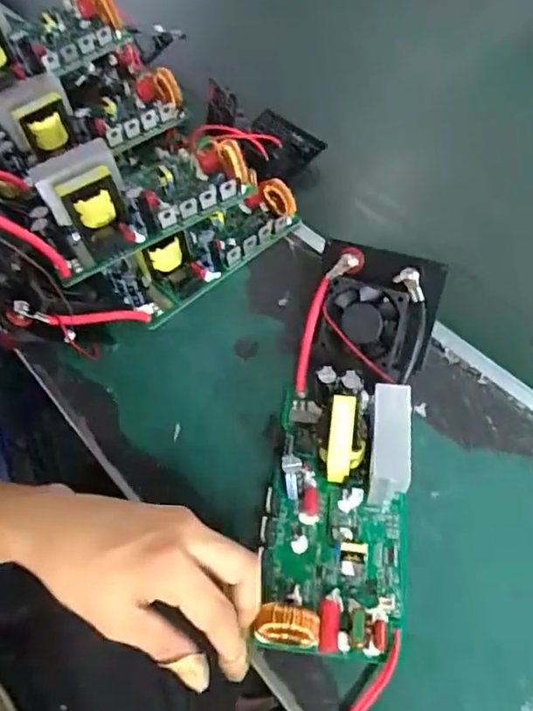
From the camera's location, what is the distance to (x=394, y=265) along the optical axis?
43.4 centimetres

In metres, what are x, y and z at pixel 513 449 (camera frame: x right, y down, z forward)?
(0.184, 0.070, 0.418)

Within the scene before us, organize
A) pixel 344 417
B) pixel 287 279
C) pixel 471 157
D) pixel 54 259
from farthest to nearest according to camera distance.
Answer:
1. pixel 471 157
2. pixel 287 279
3. pixel 54 259
4. pixel 344 417

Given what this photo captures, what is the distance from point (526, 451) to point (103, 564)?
30.7cm

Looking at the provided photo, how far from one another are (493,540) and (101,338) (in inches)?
13.71

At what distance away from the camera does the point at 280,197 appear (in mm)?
549

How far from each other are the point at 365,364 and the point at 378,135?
1.009 meters

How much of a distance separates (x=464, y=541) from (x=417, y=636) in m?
0.069

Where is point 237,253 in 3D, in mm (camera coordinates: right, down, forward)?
(-28, -96, 529)

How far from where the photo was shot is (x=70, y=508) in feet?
1.080

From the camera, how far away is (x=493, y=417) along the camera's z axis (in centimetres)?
43.0

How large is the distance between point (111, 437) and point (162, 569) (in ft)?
0.628

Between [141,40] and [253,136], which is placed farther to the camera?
[141,40]

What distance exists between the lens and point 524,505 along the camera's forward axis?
15.34 inches

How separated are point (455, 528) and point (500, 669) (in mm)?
86

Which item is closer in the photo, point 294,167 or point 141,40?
point 294,167

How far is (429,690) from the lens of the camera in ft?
1.111

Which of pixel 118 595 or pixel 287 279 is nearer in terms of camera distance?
pixel 118 595

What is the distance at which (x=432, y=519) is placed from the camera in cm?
39.1

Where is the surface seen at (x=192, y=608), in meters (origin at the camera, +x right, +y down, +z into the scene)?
(-0.040, 0.136, 0.301)

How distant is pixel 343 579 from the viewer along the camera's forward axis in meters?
0.371

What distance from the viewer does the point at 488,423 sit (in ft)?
1.403

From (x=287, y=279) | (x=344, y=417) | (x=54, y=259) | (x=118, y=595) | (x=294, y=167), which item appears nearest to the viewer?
(x=118, y=595)
